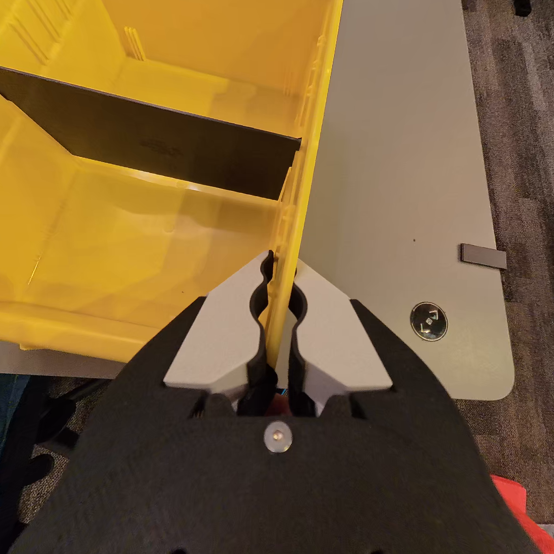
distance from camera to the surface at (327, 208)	8.9 in.
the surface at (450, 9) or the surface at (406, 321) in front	The surface at (406, 321).
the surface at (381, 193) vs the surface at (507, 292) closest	The surface at (381, 193).
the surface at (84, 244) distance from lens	7.7 in.
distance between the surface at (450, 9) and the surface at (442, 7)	0.4 in.
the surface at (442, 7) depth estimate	11.8 in.
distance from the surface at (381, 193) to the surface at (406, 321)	5.0 in.
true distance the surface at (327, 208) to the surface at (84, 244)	8.5 in.
